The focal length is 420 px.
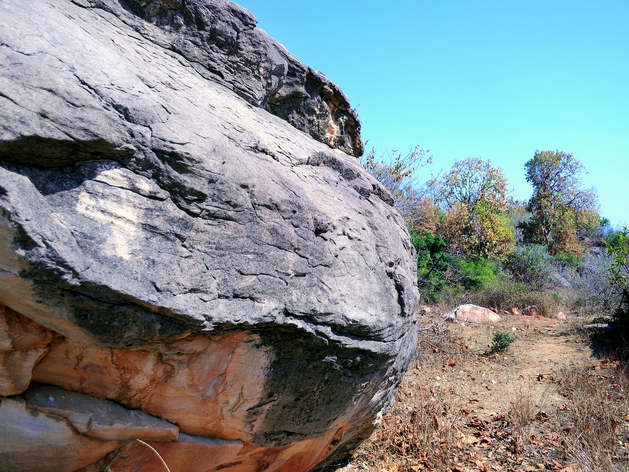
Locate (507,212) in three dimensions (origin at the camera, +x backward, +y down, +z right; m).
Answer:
(-14.99, -0.85, 6.93)

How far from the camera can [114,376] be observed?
183cm

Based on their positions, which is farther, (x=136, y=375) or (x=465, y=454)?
(x=465, y=454)

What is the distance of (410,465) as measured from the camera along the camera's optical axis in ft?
10.4

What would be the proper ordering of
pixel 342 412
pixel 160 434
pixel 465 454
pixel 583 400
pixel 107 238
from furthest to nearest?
pixel 583 400 → pixel 465 454 → pixel 342 412 → pixel 160 434 → pixel 107 238

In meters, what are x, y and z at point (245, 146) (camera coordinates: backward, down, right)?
(-2.48, -0.52, -0.40)

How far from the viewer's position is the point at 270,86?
11.2ft

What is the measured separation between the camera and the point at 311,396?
7.48 feet

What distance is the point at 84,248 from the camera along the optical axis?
5.11ft

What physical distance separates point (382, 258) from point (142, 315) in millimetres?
1551

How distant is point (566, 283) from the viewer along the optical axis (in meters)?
10.4

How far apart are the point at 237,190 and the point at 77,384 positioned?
1.08 metres

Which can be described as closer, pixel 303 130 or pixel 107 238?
pixel 107 238

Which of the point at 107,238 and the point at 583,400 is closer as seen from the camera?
the point at 107,238

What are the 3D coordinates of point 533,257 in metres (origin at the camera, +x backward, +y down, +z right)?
(-11.19, 0.57, 5.89)

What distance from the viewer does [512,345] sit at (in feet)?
21.7

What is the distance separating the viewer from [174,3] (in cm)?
283

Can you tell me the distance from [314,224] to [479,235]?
1054cm

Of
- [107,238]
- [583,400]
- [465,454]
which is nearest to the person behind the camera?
[107,238]

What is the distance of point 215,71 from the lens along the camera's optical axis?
3.07 meters

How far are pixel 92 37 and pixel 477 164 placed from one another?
1302 centimetres

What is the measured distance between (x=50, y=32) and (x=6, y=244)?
1.01m

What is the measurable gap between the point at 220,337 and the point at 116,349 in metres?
0.42
